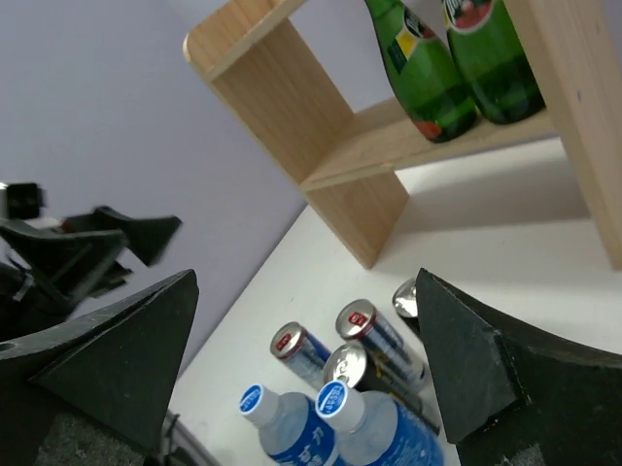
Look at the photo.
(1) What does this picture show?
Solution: A robot gripper's dark fingers frame some drink cans and blue-capped plastic bottles on a white surface, with green bottles on a wooden shelf behind them.
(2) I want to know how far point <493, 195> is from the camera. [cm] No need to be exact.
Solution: about 64 cm
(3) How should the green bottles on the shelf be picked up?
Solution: Gently, with a firm, steady grip.
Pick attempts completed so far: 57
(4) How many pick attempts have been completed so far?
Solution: 57 pick attempts
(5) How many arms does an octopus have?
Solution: Eight arms
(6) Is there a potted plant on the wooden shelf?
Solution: No, there isn't.
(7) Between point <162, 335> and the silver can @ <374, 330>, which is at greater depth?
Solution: the silver can @ <374, 330>
